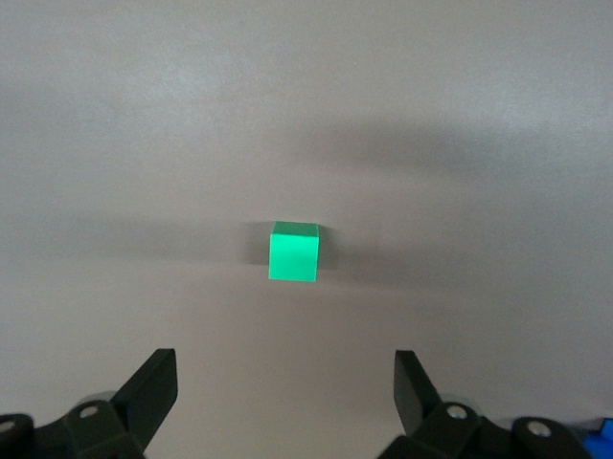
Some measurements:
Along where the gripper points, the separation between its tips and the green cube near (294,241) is 4.0 in.
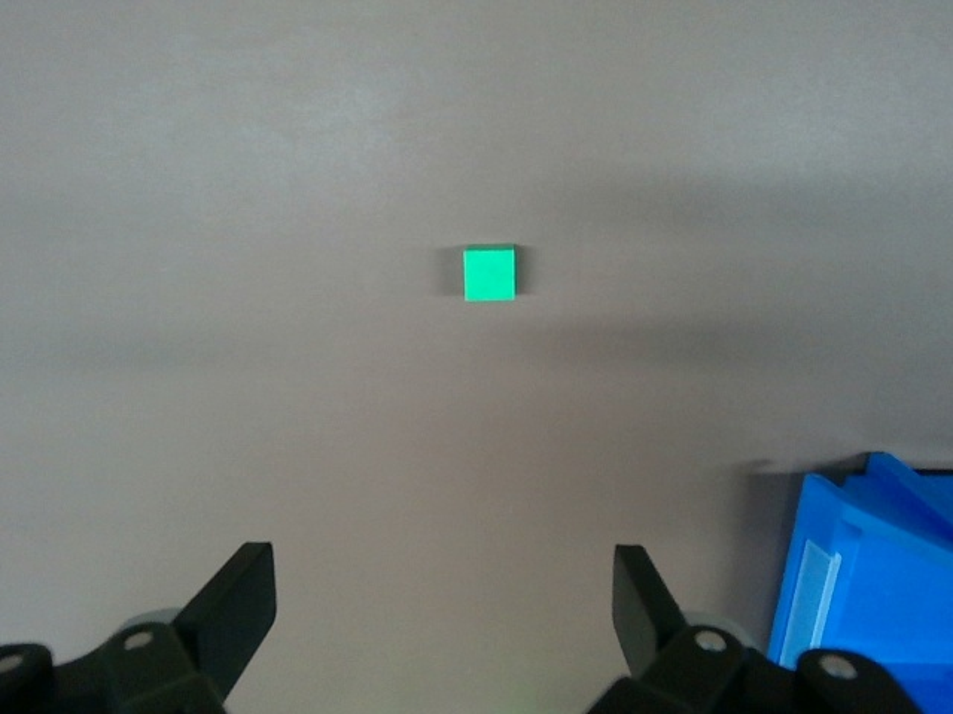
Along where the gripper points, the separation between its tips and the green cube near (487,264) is 9.7 in.
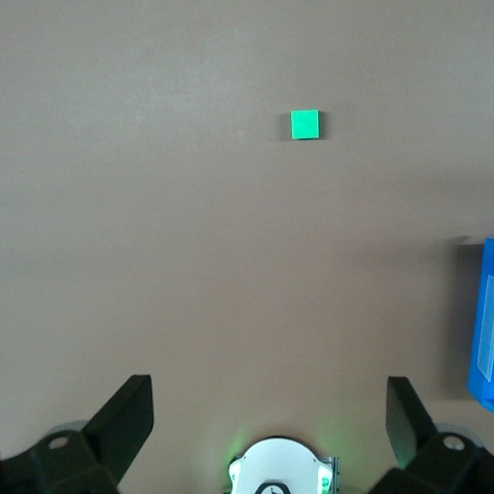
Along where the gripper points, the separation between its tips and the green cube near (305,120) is 14.8 in.
